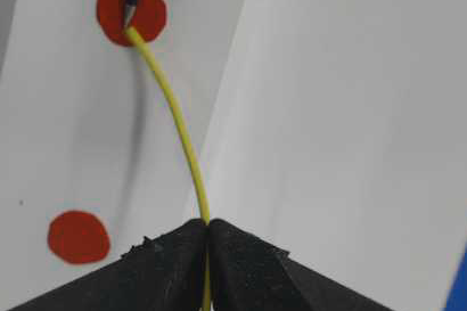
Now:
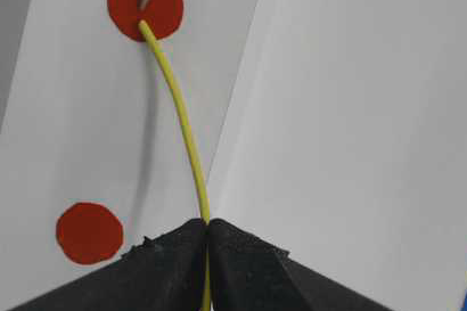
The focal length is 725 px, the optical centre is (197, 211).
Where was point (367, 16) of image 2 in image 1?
out of view
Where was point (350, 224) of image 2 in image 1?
[395, 27]
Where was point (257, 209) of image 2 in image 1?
[300, 8]
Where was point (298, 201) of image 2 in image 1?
[343, 0]
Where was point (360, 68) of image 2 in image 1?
out of view
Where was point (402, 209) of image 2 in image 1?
[449, 11]
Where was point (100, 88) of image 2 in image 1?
out of view
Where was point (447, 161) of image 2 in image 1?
out of view
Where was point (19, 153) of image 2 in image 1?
out of view
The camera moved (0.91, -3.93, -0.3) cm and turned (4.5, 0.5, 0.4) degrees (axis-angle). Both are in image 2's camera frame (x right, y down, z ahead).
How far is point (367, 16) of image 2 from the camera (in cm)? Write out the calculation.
Same point in image 1: out of view, so can't triangulate
Depth by eye ≈ 19.9 cm
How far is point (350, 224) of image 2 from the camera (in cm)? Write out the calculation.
Same point in image 1: (395, 27)
Lens distortion: small
Without the rotation = (395, 27) rotated by (-4.5, -0.5, -0.4) degrees = (384, 86)
Shift in y = 86 − 224 = -138 px
Pixels from centre = 86 − 211 = -125 px
Depth = (focal length × move down − pixels from centre × move ahead) ÷ shift = (725 × (-3.93) − (-125) × (-0.3)) ÷ (-138) = (-2849.25 − 37.5) ÷ (-138) = -2886.75 ÷ (-138) = 20.9 cm
